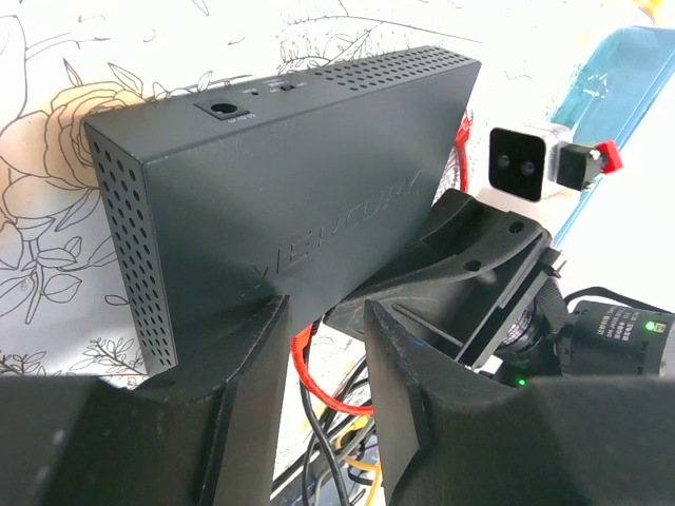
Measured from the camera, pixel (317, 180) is 0.13 metres away.
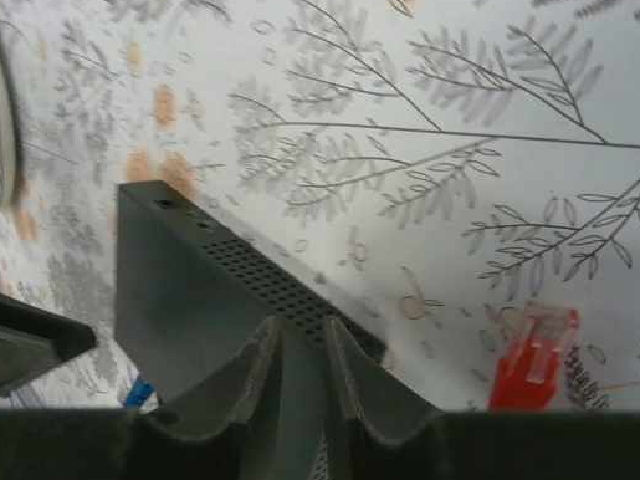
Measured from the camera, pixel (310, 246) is 0.19 metres away.
